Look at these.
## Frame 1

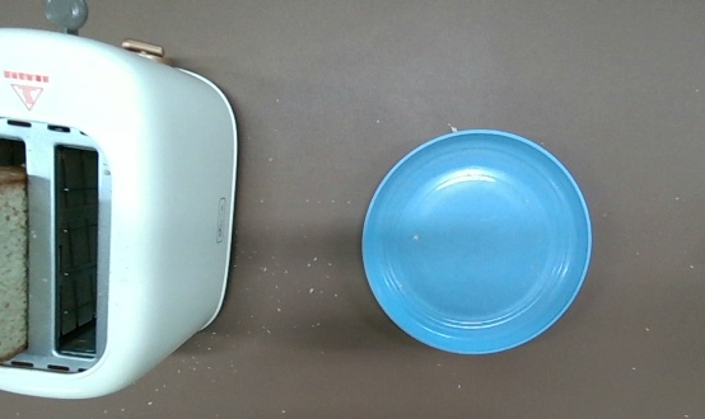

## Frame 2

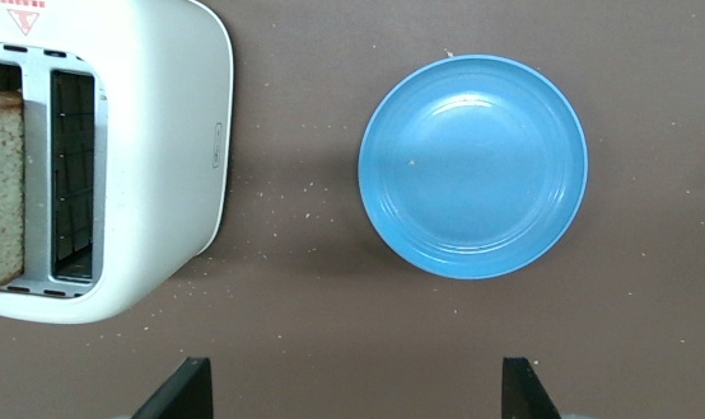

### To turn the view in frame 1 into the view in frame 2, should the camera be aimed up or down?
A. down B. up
A. down

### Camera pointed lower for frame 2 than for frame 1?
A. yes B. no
A. yes

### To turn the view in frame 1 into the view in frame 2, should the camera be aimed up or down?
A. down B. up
A. down

